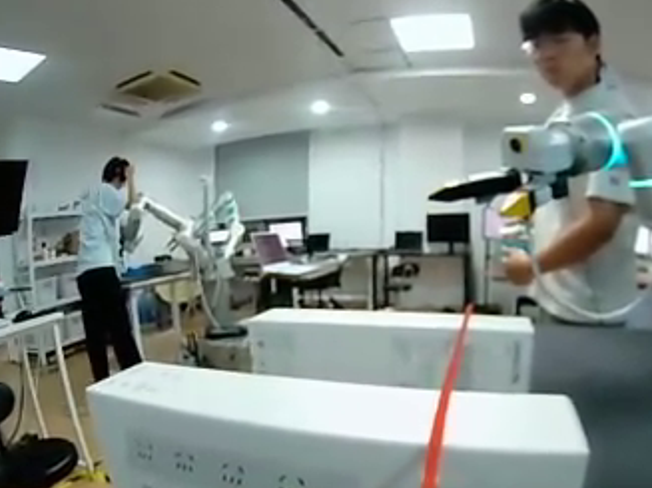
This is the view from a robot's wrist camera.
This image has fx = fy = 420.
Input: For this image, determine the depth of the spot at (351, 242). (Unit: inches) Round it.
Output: approximately 216 inches
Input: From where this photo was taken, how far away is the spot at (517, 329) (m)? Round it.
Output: approximately 0.33 metres
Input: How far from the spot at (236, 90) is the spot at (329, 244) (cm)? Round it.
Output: approximately 236 centimetres
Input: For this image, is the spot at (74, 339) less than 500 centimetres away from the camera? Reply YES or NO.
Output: YES
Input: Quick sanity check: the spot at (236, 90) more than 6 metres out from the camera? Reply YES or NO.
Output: NO
